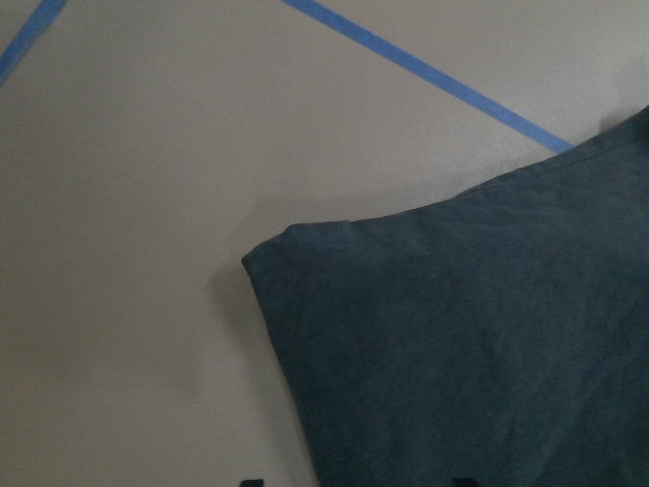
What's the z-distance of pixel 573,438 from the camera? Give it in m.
0.254 m
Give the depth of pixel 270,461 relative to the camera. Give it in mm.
214 mm
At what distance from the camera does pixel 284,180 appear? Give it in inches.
9.4 in
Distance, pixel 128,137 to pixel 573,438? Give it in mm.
277 mm
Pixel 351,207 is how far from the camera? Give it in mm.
245 mm
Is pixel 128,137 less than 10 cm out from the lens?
no
